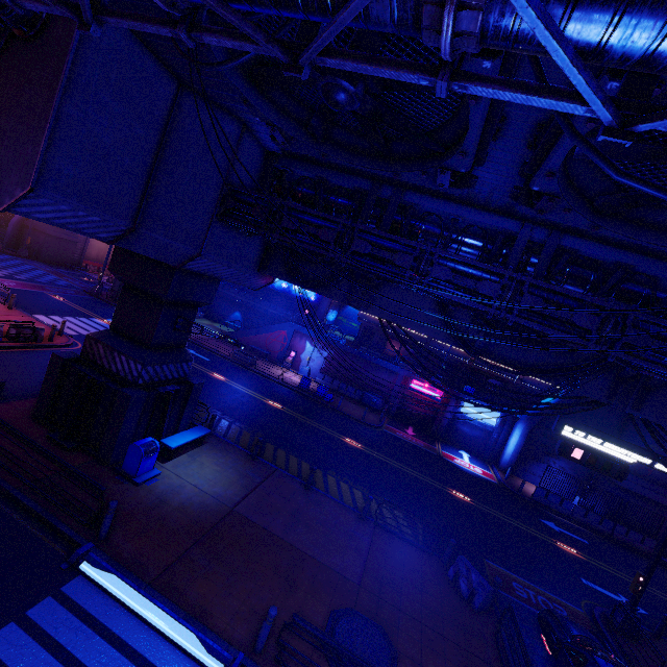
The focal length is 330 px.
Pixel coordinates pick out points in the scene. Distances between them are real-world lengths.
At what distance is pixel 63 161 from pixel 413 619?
15970 mm

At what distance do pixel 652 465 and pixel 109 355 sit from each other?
72.0 feet

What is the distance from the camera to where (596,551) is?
20.5 m

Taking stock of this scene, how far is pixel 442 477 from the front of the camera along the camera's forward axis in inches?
898

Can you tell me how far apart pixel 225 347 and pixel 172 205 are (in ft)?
82.4

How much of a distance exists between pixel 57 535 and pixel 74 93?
11102mm

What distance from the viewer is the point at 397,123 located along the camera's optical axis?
612cm

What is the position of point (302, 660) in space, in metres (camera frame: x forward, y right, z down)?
(7.96, -0.73, 7.80)

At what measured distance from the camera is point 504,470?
94.4 ft

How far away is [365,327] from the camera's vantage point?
140ft

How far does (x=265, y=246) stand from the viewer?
15102 millimetres

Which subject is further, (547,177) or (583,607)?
(583,607)

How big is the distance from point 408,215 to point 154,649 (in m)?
13.4

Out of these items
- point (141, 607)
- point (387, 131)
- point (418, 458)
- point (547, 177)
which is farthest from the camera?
point (418, 458)

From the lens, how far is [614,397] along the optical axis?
38.0ft

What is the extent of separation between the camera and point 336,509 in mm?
14375

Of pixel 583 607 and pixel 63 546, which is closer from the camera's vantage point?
pixel 63 546

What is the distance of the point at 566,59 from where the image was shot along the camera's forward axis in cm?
190

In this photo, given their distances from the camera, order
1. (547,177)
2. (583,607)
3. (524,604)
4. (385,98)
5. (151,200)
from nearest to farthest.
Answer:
(547,177) → (385,98) → (151,200) → (524,604) → (583,607)

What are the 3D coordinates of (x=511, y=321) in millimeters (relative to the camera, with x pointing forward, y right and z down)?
(9031, 4812, -325)

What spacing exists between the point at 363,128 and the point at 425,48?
238 cm

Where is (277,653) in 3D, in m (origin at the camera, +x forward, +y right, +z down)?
(7.75, -1.30, 7.44)
